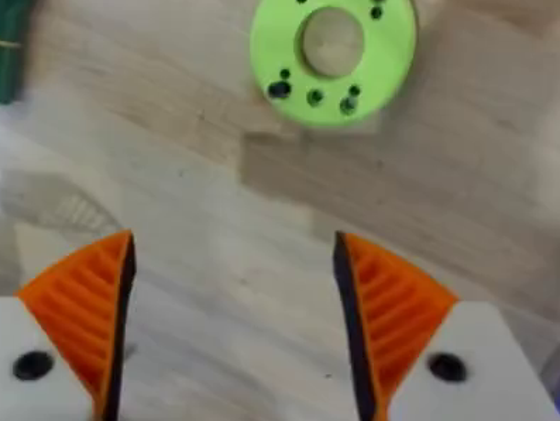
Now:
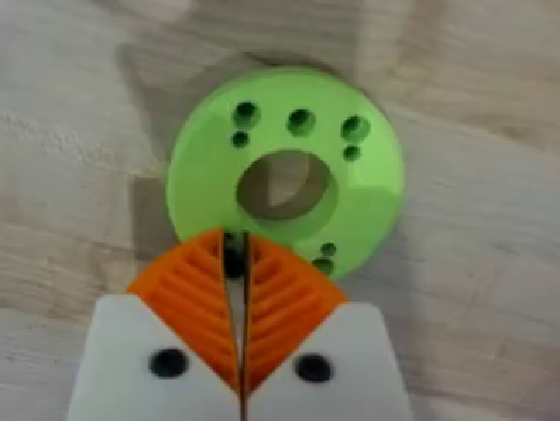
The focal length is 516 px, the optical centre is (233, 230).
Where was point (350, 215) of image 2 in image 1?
[372, 63]
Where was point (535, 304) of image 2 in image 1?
[534, 186]
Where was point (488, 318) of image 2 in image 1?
[492, 193]
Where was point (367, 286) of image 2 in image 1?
[390, 145]
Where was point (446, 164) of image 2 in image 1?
[458, 45]
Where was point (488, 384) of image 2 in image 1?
[491, 262]
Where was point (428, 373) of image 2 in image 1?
[437, 239]
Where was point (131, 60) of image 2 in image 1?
out of view
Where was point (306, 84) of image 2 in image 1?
out of view
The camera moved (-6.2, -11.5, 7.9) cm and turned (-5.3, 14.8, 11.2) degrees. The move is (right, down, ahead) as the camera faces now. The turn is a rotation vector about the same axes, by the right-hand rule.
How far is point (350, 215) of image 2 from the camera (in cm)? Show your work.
Same point in image 1: (372, 63)
Lens distortion: small
Corrected for the turn = (372, 63) rotated by (5.3, -14.8, -11.2) degrees = (199, 3)
Shift in y = 3 - 215 = -212 px
Pixels from centre = 3 - 230 = -227 px
Depth = (focal length × move down - pixels from centre × move ahead) / shift = (516 × (-11.5) - (-227) × 7.9) / (-212) = (-5934 - (-1793.3)) / (-212) = -4140.7 / (-212) = 19.5 cm
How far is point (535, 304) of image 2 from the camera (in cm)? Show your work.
Same point in image 1: (534, 186)
Lens distortion: small
Corrected for the turn = (534, 186) rotated by (5.3, -14.8, -11.2) degrees = (363, 104)
Shift in y = 104 - 304 = -200 px
Pixels from centre = 104 - 230 = -126 px
Depth = (focal length × move down - pixels from centre × move ahead) / shift = (516 × (-11.5) - (-126) × 7.9) / (-200) = (-5934 - (-995.4)) / (-200) = -4938.6 / (-200) = 24.7 cm
